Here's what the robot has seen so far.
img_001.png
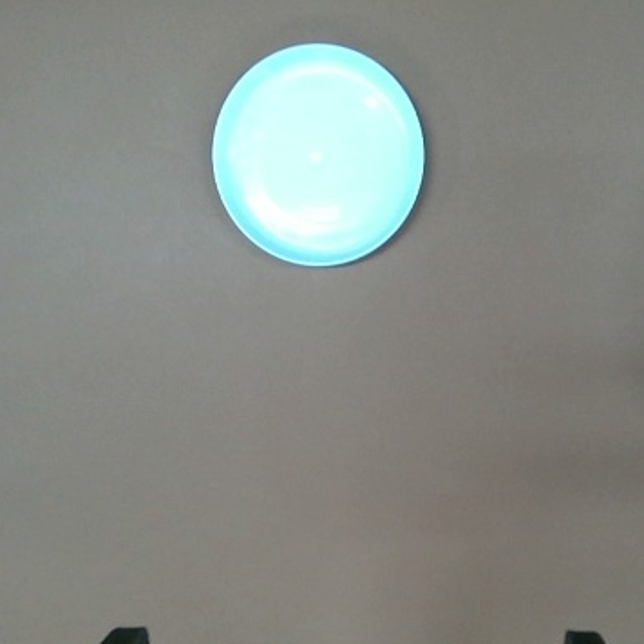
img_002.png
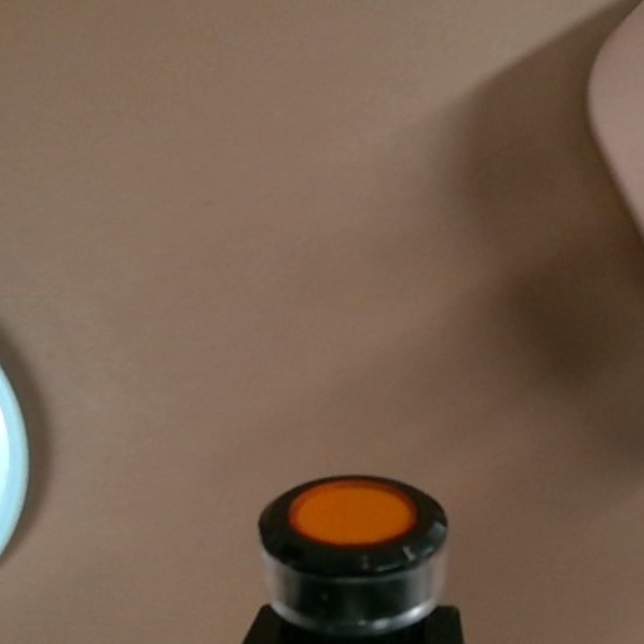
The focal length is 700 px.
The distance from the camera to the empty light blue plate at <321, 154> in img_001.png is 62 cm.
